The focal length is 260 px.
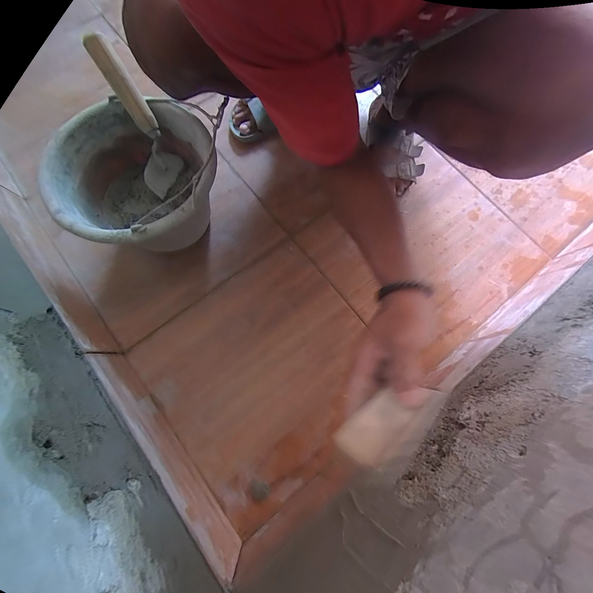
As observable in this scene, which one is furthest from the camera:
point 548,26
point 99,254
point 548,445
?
point 99,254

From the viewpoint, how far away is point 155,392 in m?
0.45

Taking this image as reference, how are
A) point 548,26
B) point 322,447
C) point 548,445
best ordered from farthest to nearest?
point 322,447 → point 548,26 → point 548,445

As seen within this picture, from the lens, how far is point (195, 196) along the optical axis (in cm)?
37.1

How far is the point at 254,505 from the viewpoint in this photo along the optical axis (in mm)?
420

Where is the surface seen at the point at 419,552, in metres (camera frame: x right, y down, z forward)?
(0.097, 0.202, 0.207)

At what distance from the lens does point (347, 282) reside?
519 millimetres

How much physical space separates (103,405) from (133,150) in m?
0.44

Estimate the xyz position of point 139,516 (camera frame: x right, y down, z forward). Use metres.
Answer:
(-0.174, 0.243, 0.290)

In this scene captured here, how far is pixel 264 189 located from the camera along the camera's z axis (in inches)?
22.31

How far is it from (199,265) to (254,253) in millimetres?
110

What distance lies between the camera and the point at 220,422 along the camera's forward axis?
448 millimetres

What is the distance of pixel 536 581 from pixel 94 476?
36.9cm

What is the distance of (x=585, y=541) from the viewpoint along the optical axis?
14.8 cm

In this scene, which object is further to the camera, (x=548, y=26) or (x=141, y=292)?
(x=141, y=292)

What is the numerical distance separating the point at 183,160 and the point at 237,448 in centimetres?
52.0

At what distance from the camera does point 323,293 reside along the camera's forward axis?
0.52 meters

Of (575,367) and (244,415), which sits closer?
(575,367)

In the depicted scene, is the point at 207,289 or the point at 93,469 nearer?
the point at 93,469

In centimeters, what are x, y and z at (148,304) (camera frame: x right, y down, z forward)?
(-27.4, 1.5, 48.6)

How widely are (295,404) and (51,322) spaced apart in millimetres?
390

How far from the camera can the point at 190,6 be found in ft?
0.61

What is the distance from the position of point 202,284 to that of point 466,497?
47.6 cm
